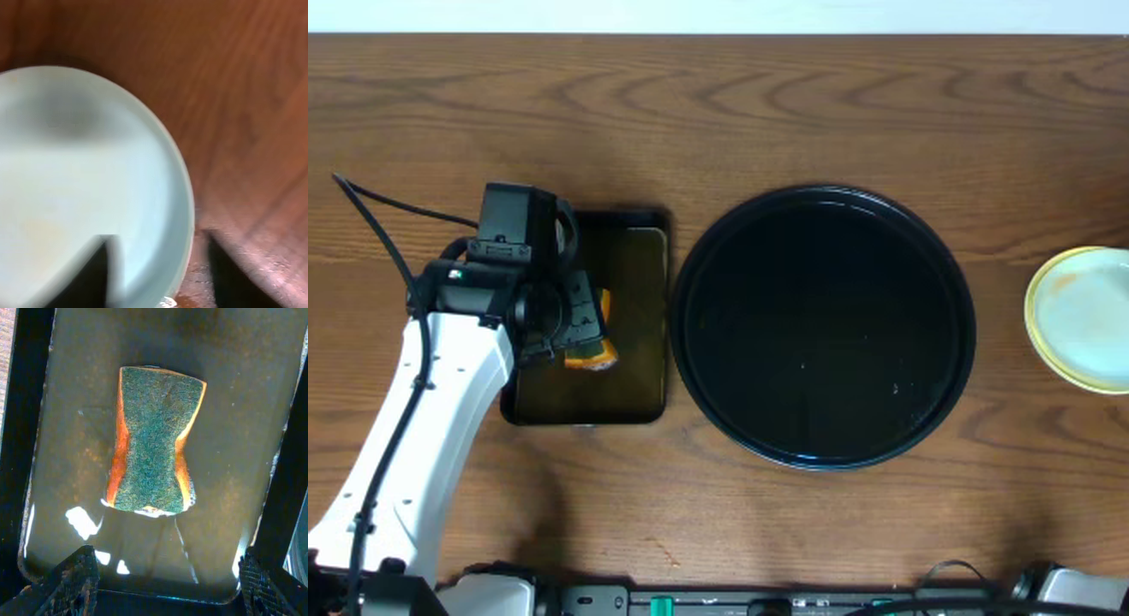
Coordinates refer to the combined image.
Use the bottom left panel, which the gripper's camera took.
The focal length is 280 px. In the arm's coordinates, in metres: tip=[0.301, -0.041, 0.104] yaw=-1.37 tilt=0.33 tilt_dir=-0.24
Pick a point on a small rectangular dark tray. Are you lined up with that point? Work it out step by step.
Small rectangular dark tray: at (64, 410)
Where the gripper would land: (149, 494)
Offset right in the picture ≈ -0.056 m
Offset up in the picture ≈ 0.052 m
Picture right, in the arm's axes = (cos(yaw), sin(yaw)) = (cos(-1.37), sin(-1.37)) = (0.199, -0.980)
Picture up, in the arm's axes = (-sin(yaw), cos(yaw)) = (0.980, 0.199)
Move = offset right * picture right + offset up * picture up = -0.056 * (0.199, -0.980) + 0.052 * (0.980, 0.199) = (0.040, 0.065) m
New position = tip + move = (0.301, -0.041) + (0.040, 0.065) = (0.341, 0.024) m
Length of the move = sqrt(0.040^2 + 0.065^2) = 0.076 m
Lined up (within 0.02 m)? 0.076 >= 0.02, so no
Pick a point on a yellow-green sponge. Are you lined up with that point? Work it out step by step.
Yellow-green sponge: at (152, 441)
Where the gripper would land: (149, 494)
Offset right in the picture ≈ 0.002 m
Offset up in the picture ≈ 0.033 m
Picture right, in the arm's axes = (cos(yaw), sin(yaw)) = (cos(-1.37), sin(-1.37)) = (0.199, -0.980)
Picture up, in the arm's axes = (-sin(yaw), cos(yaw)) = (0.980, 0.199)
Move = offset right * picture right + offset up * picture up = 0.002 * (0.199, -0.980) + 0.033 * (0.980, 0.199) = (0.033, 0.005) m
New position = tip + move = (0.301, -0.041) + (0.033, 0.005) = (0.334, -0.036) m
Length of the move = sqrt(0.033^2 + 0.005^2) = 0.033 m
Lined up (within 0.02 m)? 0.033 >= 0.02, so no
